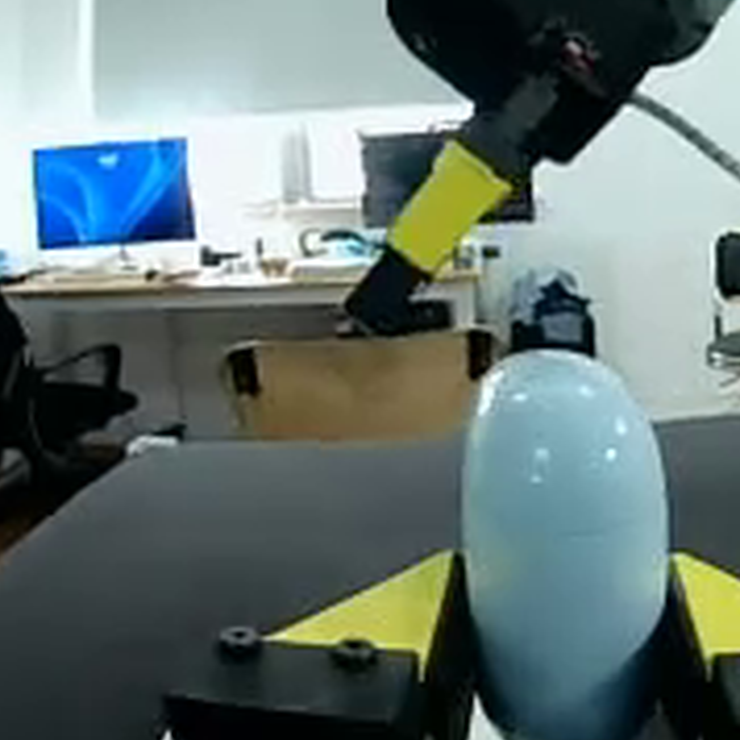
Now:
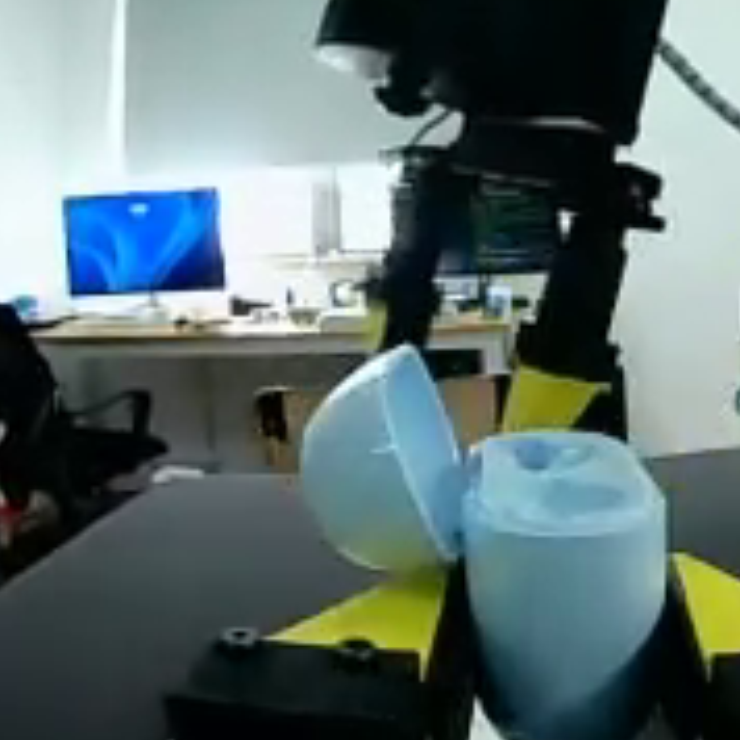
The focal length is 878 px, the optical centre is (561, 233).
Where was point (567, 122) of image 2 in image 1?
moved
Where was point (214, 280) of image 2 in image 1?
[183, 230]
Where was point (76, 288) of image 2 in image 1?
[45, 241]
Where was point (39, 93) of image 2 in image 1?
[4, 45]
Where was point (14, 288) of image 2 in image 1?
out of view
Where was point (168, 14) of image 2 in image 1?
out of view
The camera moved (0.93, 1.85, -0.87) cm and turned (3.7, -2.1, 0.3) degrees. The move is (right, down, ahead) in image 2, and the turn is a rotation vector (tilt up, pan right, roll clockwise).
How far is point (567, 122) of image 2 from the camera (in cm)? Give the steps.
Match in image 1: it moved, so can't triangulate
Depth: about 28.8 cm
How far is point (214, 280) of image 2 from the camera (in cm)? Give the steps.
Match in image 1: (183, 230)
Lens distortion: too large to triangulate
Depth: about 255.3 cm
